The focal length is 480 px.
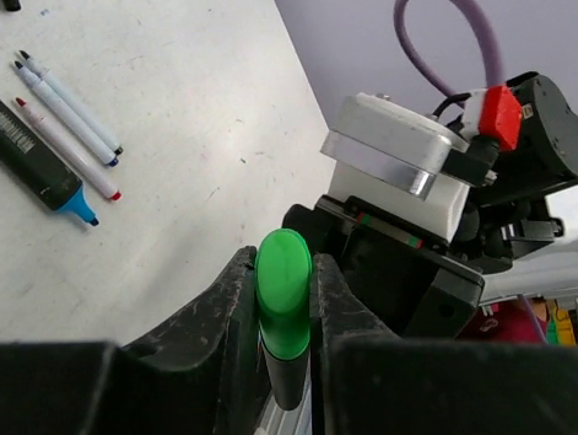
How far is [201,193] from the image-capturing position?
438 millimetres

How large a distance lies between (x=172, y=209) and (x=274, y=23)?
1.243ft

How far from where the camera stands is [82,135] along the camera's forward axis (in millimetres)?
324

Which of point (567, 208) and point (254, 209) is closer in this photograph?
point (567, 208)

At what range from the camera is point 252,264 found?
0.130 metres

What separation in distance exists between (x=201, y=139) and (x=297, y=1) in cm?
36.3

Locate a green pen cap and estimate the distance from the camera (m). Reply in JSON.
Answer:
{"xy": [285, 275], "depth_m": 0.122}

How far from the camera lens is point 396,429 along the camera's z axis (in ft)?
0.101

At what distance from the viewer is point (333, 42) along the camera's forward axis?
2.386 feet

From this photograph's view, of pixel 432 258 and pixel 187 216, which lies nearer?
pixel 432 258

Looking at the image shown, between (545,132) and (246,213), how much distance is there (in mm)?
323

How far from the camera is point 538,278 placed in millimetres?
483

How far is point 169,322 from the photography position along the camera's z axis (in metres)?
0.090

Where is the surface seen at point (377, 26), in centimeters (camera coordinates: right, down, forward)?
(13.0, -28.1, 69.9)

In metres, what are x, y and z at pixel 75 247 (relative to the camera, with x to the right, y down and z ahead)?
(-0.135, 0.019, 0.309)

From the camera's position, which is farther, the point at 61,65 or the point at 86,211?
the point at 61,65

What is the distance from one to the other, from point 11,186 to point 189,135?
183 mm

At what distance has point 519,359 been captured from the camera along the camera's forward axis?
0.033 metres
